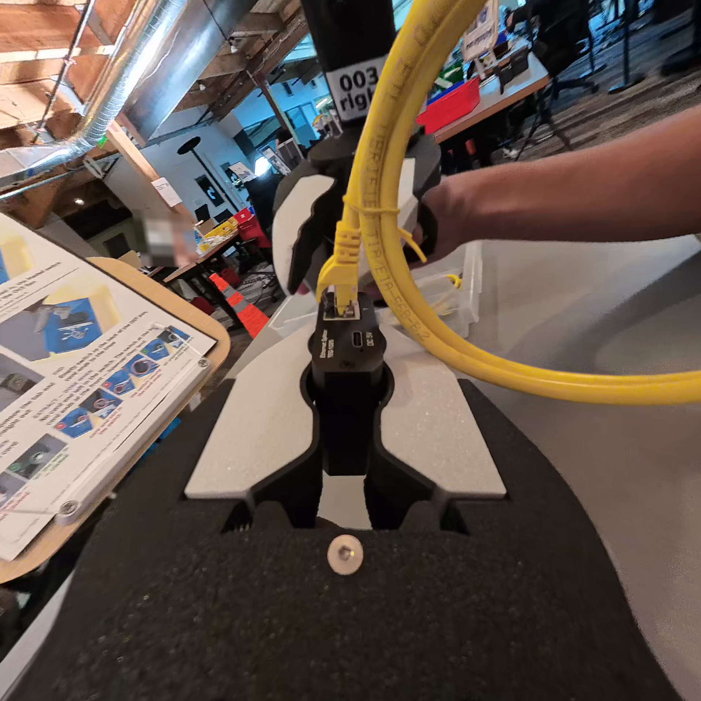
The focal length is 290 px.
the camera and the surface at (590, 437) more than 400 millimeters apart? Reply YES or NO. NO
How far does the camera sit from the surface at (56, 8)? 3218 millimeters
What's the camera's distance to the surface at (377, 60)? 168 millimeters
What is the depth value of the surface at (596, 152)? 242 millimeters
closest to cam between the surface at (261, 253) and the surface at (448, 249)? The surface at (448, 249)
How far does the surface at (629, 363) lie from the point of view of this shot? 251 millimeters
